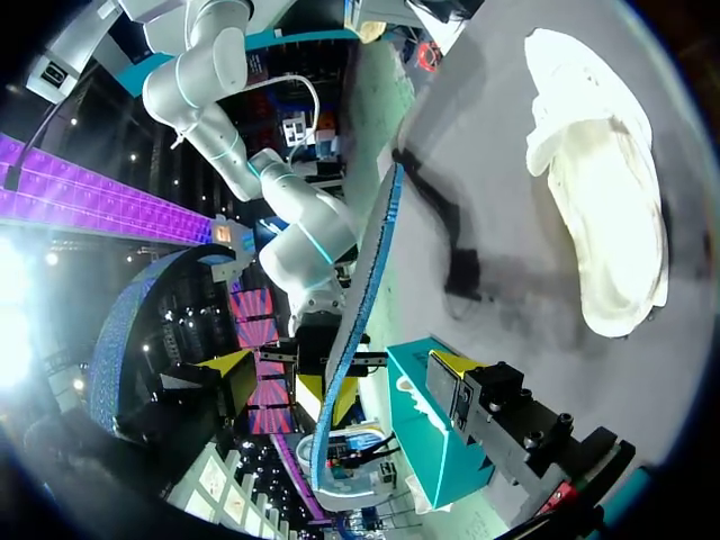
pixel (369,173) z distance from camera: 367 cm.
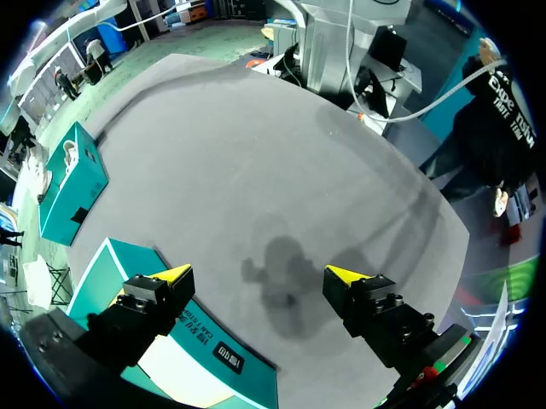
pixel (246,51) z distance from camera: 192 cm.
